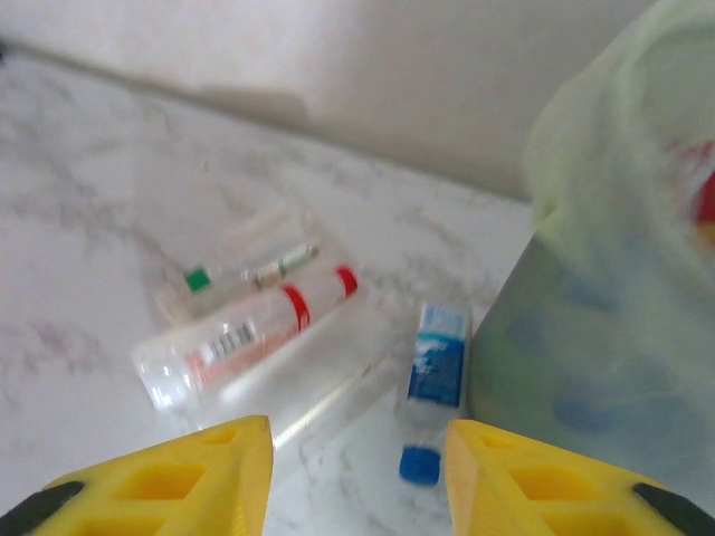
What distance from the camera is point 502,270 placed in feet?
1.578

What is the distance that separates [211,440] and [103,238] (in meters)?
0.449

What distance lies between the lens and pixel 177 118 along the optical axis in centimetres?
56.1

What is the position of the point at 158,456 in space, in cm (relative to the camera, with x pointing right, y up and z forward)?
(-3.3, -3.0, 7.2)

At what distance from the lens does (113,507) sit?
58 millimetres

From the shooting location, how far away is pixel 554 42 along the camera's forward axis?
1.341 feet

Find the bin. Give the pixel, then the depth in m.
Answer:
[626,302], 0.171 m

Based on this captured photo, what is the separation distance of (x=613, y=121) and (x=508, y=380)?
0.187 metres

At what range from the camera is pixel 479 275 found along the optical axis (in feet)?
1.560

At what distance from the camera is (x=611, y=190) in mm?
165

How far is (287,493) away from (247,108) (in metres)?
0.469

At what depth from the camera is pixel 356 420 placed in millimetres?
380

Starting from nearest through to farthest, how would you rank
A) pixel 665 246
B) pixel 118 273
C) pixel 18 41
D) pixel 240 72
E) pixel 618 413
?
pixel 665 246 → pixel 618 413 → pixel 118 273 → pixel 240 72 → pixel 18 41

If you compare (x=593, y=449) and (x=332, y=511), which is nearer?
(x=593, y=449)

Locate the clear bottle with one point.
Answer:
(324,385)

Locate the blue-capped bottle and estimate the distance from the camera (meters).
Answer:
(436, 369), 0.354 meters

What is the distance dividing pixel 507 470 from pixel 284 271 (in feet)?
1.172

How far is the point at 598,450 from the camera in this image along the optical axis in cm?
24.3

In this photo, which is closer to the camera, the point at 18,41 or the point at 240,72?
the point at 240,72

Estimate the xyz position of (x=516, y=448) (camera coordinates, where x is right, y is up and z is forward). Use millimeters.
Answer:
(27, -30, 75)
